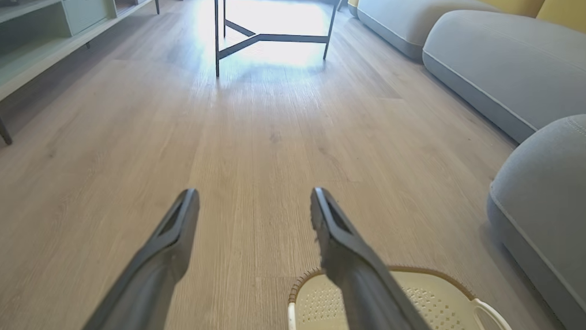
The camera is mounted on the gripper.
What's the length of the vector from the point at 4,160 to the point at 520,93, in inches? 68.2 in
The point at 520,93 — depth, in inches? 42.0 in
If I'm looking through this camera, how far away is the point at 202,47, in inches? 64.2 in
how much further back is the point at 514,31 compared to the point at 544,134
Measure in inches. 22.4 in
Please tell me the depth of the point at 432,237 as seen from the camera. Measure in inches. 29.0 in
